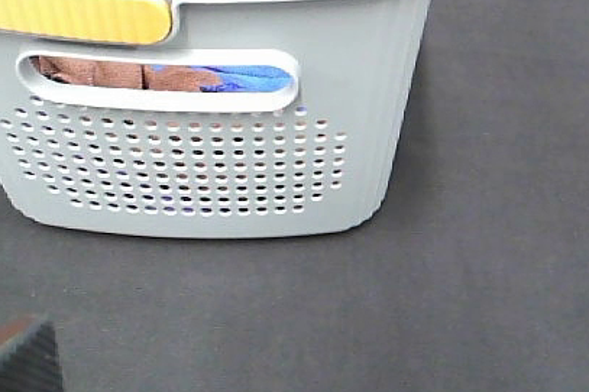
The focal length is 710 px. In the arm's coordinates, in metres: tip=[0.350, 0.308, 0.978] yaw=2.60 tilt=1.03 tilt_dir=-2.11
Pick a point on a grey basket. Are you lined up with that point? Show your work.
Grey basket: at (213, 167)
Going straight down, the gripper lands: below the image
Offset right in the image: about -0.057 m
Offset up in the image: about 0.175 m
Image right, in the arm's axes = (cos(yaw), sin(yaw)) = (cos(2.60), sin(2.60)) = (-0.857, 0.516)
Image up, in the arm's axes = (-sin(yaw), cos(yaw)) = (-0.516, -0.857)
Move = offset right * image right + offset up * image up = -0.057 * (-0.857, 0.516) + 0.175 * (-0.516, -0.857) = (-0.041, -0.179) m
New position = tip + move = (0.350, 0.308) + (-0.041, -0.179) = (0.309, 0.129) m
Distance to move = sqrt((-0.041)^2 + (-0.179)^2) = 0.184 m
Lined up (within 0.02 m)? 0.184 >= 0.02, so no
